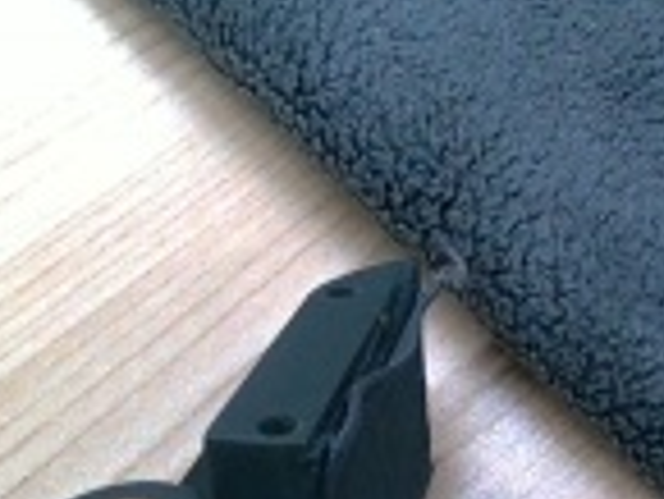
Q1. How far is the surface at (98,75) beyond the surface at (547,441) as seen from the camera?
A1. about 4.0 cm

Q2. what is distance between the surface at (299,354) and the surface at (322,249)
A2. about 4.6 cm

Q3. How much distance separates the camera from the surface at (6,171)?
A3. about 14.1 cm

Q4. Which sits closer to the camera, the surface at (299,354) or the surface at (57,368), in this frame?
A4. the surface at (299,354)

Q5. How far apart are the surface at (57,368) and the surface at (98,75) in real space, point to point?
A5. about 4.4 cm

